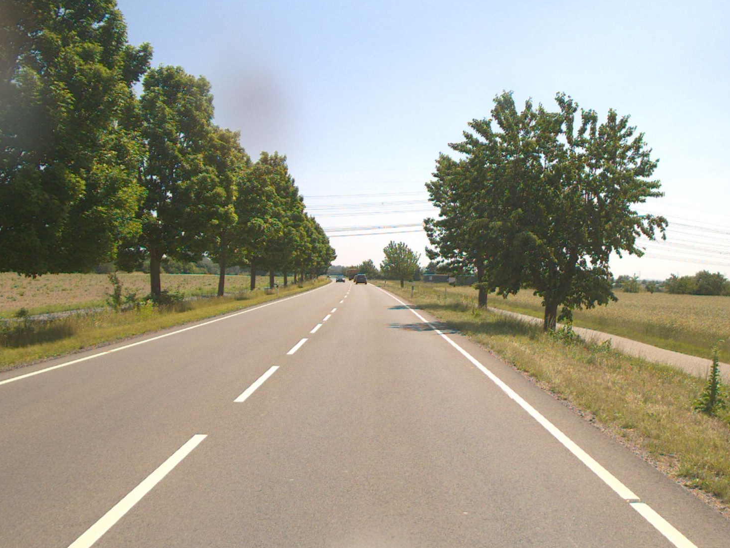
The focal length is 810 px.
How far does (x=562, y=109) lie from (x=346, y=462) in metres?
22.4

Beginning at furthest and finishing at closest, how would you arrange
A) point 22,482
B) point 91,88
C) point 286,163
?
1. point 286,163
2. point 91,88
3. point 22,482

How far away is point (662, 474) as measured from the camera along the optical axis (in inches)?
249

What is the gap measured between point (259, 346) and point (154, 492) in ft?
37.9

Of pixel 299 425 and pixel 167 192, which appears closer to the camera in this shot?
pixel 299 425

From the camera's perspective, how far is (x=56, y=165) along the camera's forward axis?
800 inches

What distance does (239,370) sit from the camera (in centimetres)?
1300

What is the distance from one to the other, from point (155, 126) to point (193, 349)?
1921 cm

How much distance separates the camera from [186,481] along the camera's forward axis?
241 inches

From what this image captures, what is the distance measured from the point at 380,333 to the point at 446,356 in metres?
6.22

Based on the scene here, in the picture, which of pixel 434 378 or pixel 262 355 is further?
pixel 262 355

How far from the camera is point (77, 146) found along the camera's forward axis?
60.3 ft

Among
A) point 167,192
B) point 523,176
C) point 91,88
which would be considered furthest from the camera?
point 167,192

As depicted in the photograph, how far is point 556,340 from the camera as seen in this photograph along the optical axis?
65.3ft

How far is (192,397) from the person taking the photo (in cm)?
1016

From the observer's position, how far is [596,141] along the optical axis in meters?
25.4

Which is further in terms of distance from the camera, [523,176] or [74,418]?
[523,176]

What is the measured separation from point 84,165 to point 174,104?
19.0 meters

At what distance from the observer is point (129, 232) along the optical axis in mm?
20142

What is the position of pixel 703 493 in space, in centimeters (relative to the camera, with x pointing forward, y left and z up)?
(582, -248, -153)

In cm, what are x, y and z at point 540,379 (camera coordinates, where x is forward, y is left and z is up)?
(1226, -268, -153)

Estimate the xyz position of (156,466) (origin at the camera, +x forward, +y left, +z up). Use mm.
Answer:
(6538, 1667, -1462)

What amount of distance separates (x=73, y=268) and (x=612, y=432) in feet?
52.1
